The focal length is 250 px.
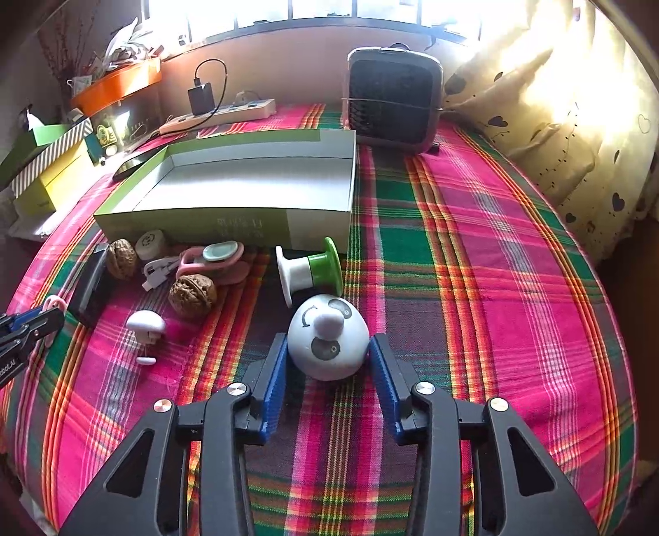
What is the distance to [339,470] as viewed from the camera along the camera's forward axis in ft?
0.291

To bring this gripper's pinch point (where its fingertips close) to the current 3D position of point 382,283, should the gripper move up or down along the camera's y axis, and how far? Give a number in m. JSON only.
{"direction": "up", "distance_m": 0.032}

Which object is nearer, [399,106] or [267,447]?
[267,447]

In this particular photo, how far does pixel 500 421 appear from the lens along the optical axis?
5.3 centimetres

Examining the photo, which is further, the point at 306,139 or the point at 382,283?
the point at 306,139

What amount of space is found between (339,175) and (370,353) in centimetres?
17.9

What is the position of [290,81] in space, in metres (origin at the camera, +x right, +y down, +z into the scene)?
(-0.083, -0.442, 0.448)

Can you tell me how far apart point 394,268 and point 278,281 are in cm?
7.5

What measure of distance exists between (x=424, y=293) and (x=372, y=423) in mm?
83

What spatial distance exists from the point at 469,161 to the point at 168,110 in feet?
2.449

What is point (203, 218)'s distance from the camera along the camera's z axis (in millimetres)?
153

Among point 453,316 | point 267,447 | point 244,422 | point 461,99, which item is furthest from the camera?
point 461,99

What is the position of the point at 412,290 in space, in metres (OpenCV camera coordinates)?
(0.052, 0.009, 0.150)

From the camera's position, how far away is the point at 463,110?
380 millimetres

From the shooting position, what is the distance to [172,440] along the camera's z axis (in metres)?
0.051

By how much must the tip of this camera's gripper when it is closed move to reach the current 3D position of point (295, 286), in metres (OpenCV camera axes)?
(-0.018, -0.031, 0.003)

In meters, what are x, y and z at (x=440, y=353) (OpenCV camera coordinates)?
(0.061, 0.042, 0.124)

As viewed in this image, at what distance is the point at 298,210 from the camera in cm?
14.2

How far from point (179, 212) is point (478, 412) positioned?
19.7 centimetres

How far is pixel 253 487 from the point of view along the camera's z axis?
8.1 centimetres

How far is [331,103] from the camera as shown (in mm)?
467

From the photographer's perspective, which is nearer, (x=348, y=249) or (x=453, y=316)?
(x=453, y=316)

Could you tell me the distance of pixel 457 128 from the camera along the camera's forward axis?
403 mm

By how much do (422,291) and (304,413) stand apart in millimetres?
99

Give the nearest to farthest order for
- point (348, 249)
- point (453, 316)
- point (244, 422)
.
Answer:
point (244, 422)
point (453, 316)
point (348, 249)

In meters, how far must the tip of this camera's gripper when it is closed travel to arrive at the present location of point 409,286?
0.063

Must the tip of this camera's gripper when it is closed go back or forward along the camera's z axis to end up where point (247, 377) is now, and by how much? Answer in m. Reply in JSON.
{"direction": "back", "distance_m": 0.046}
